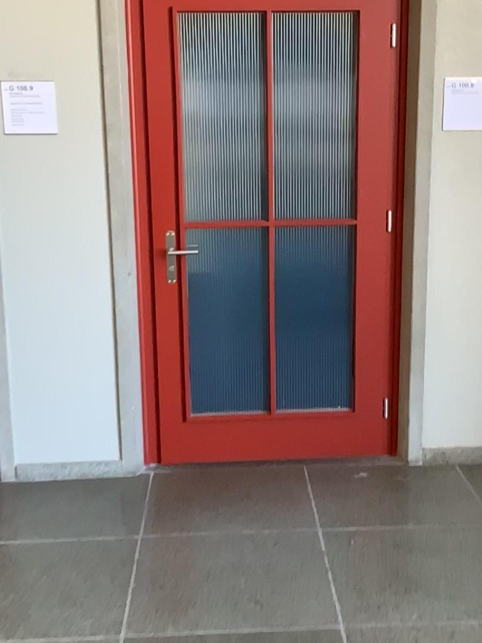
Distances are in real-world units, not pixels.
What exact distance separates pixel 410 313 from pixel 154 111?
4.60ft

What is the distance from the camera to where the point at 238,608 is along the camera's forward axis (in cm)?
308

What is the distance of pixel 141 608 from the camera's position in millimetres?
3091

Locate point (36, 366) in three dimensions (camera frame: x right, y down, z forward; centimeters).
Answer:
(-89, 20, 410)

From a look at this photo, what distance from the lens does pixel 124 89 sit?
387 centimetres

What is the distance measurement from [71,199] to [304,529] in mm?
1655

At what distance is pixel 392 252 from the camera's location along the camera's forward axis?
13.4 ft

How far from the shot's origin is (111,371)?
413 cm

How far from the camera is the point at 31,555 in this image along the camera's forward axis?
11.3ft

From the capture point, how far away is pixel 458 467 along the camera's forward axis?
420 centimetres

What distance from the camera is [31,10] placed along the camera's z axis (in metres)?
3.77

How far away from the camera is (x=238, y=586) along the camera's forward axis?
10.6 feet

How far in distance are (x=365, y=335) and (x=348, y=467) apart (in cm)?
61

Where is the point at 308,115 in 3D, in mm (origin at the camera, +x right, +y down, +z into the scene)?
(290, -879, 3985)

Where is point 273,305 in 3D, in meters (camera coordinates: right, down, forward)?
(0.15, -0.07, 4.18)
